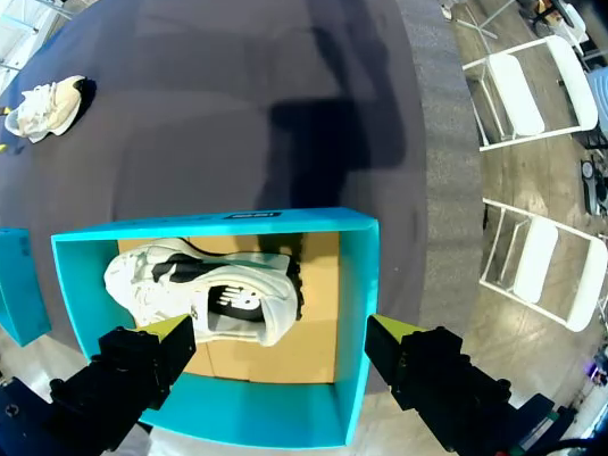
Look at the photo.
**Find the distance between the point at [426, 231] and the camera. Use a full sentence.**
In this image, the depth of the point at [426, 231] is roughly 322 millimeters.

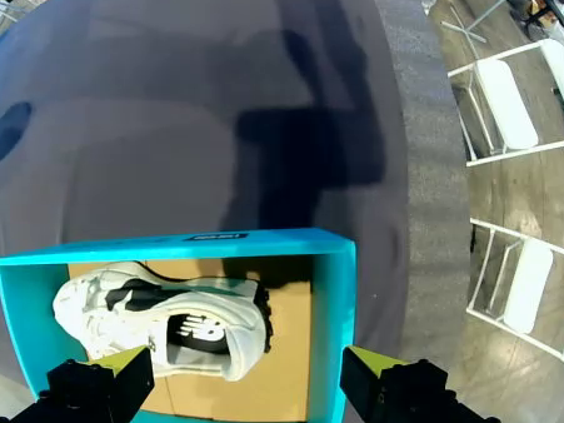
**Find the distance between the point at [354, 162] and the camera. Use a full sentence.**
In this image, the depth of the point at [354, 162] is roughly 321 millimeters.

